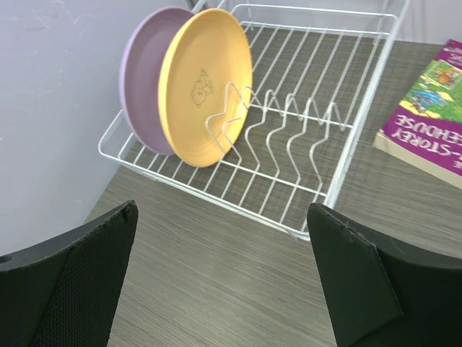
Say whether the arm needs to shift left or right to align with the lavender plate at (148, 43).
Left.
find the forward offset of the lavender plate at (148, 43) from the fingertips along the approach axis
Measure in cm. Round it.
~25 cm.
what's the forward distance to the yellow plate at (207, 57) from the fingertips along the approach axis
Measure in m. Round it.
~0.27 m.
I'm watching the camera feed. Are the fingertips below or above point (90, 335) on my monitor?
Above.
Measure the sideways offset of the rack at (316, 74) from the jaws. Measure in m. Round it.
Right by 0.15 m.
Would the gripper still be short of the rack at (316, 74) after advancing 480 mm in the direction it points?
No.
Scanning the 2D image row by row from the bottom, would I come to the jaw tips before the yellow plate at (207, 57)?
Yes.
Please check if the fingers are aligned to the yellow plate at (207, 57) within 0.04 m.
No.
